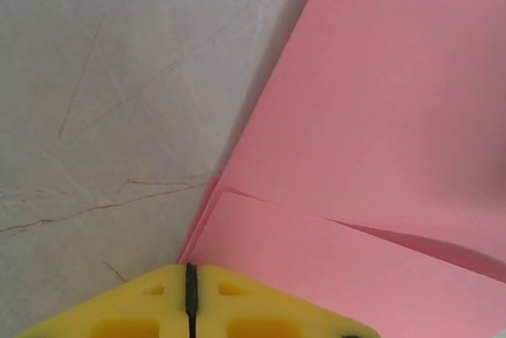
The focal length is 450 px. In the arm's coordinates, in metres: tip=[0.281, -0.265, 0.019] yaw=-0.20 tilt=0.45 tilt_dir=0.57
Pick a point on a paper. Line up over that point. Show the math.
Paper: at (404, 124)
Going straight down, the gripper lands at: (189, 287)
Offset right in the picture ≈ 0.052 m
Offset up in the picture ≈ 0.032 m
Picture right, in the arm's axes = (cos(yaw), sin(yaw)) = (cos(-0.20), sin(-0.20)) = (0.980, -0.199)
Picture up, in the arm's axes = (-sin(yaw), cos(yaw)) = (0.199, 0.980)
Move = offset right × picture right + offset up × picture up = 0.052 × (0.980, -0.199) + 0.032 × (0.199, 0.980) = (0.057, 0.021) m
Goal = tip + move = (0.281, -0.265) + (0.057, 0.021) = (0.338, -0.244) m
Length of the move = √(0.057² + 0.021²) = 0.061 m
Already lined up (within 0.02 m)? 0.061 ≥ 0.02, so no
